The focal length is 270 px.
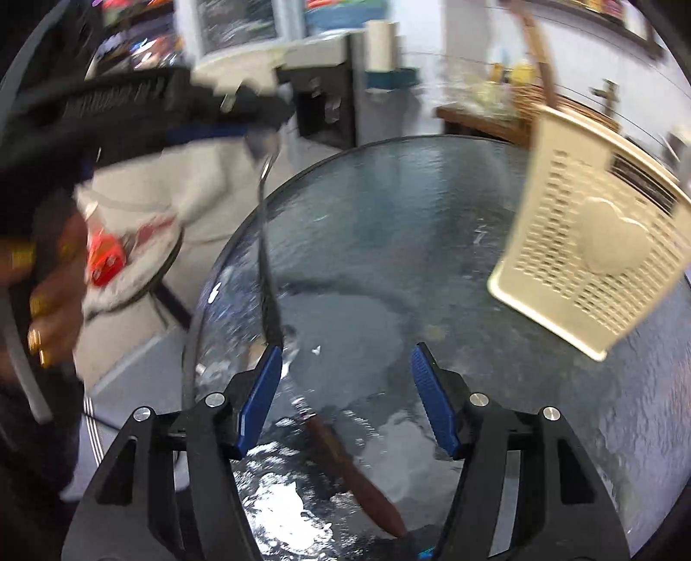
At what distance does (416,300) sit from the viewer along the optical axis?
0.209 meters

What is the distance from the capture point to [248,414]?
0.070m

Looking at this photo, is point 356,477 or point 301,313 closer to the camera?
point 356,477

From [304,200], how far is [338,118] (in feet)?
2.007

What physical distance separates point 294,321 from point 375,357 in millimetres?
70

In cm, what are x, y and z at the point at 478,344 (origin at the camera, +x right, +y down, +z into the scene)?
(9.9, 4.9, 17.6)

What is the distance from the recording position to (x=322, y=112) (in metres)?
0.808

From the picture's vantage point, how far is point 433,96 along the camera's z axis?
0.689 meters

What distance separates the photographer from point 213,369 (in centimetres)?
18.2

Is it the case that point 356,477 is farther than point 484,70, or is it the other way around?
point 484,70

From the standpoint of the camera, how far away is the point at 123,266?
43.5cm

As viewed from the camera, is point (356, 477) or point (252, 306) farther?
point (252, 306)

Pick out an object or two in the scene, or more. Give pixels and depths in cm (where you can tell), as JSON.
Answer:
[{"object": "holder", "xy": [579, 241]}, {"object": "brown-handled utensil", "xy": [354, 479], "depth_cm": 12.5}]

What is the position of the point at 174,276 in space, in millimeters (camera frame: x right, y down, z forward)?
(-689, -9, 915)

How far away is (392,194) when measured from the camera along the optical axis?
12.62 inches

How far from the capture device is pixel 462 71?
0.597 meters

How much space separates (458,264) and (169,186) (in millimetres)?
926

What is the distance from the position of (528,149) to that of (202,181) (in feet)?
3.299
